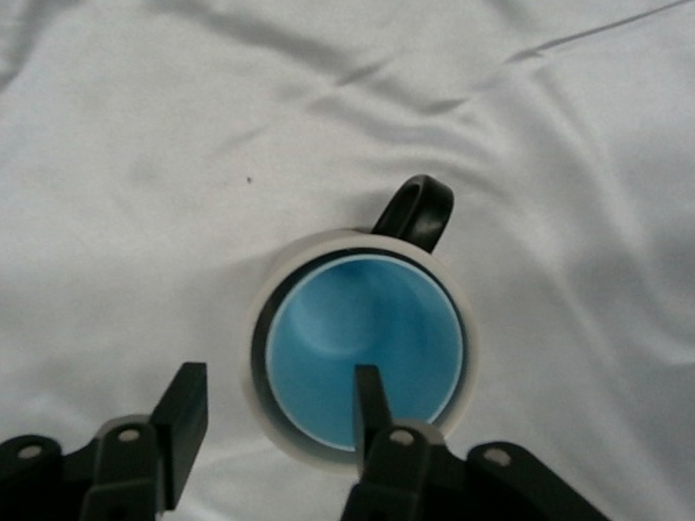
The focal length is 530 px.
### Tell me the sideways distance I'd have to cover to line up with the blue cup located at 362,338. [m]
I'd say 0.036 m right.

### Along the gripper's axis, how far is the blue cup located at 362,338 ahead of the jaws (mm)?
About 100 mm along the axis.

